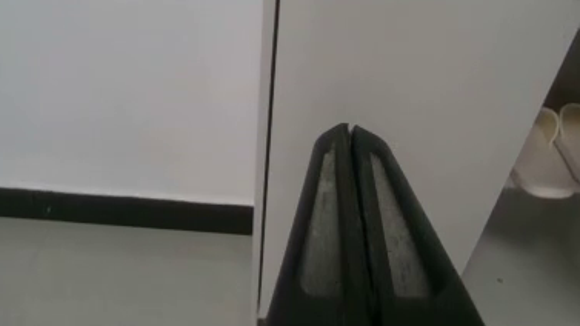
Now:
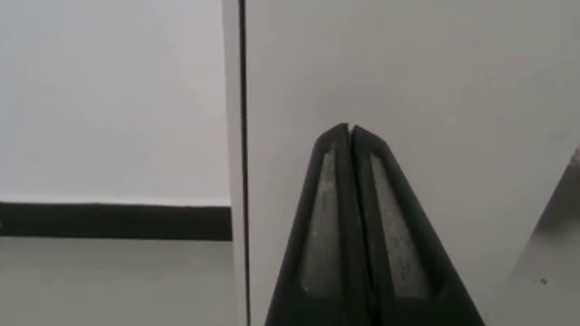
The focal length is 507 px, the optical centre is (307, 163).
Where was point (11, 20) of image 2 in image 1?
[82, 48]
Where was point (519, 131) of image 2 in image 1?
[467, 165]
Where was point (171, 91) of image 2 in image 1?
[205, 109]
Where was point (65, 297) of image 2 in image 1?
[104, 273]
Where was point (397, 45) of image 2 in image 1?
[381, 104]
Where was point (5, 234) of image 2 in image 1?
[54, 218]
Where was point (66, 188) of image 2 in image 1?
[110, 183]
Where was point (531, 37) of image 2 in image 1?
[473, 103]
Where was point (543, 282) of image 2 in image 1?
[499, 280]
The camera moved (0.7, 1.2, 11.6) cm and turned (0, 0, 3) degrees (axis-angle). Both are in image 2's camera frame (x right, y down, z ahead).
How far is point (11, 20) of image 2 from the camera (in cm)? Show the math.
Same point in image 1: (82, 48)
Lens distortion: small
With the camera's turn undone = (82, 48) rotated by (0, 0, -3) degrees = (76, 60)
Parallax in x = 76 - 11 = 65 px
Pixels from centre = 76 - 307 = -231 px
Depth = (focal length * move right - pixels from centre * move ahead) / parallax = (507 * 0.7 - (-231) * 11.6) / 65 = (354.9 - (-2679.6)) / 65 = 3034.5 / 65 = 46.7 cm
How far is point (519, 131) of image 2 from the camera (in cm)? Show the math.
Same point in image 1: (467, 165)
Lens distortion: small
With the camera's turn undone = (467, 165) rotated by (0, 0, -3) degrees = (467, 157)
Parallax in x = 467 - 519 = -52 px
Pixels from centre = 467 - 307 = 160 px
Depth = (focal length * move right - pixels from centre * move ahead) / parallax = (507 * 0.7 - 160 * 11.6) / (-52) = (354.9 - 1856) / (-52) = -1501.1 / (-52) = 28.9 cm
